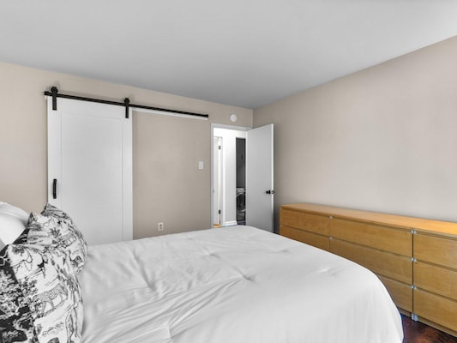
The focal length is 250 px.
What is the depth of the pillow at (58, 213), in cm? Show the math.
Edges: (43, 208), (74, 225)
True size ≈ 22.0 cm
Size in pixels = sqrt((74 - 43)^2 + (225 - 208)^2) = 35 px
Distance from the camera = focal length * true size / size in pixels = 250 * 22.0 / 35 = 157.1 cm
